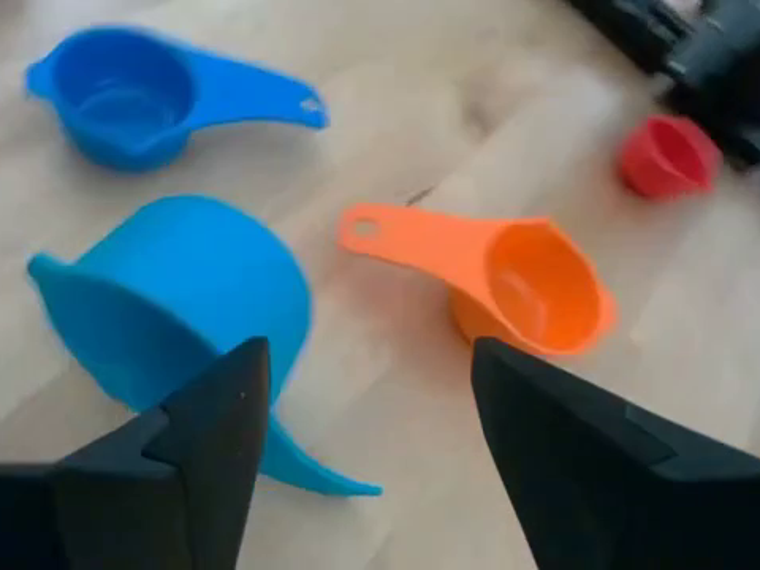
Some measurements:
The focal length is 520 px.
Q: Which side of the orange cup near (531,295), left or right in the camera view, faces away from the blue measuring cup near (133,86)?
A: right
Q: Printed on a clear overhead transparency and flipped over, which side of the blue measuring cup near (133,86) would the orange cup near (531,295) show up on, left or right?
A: left
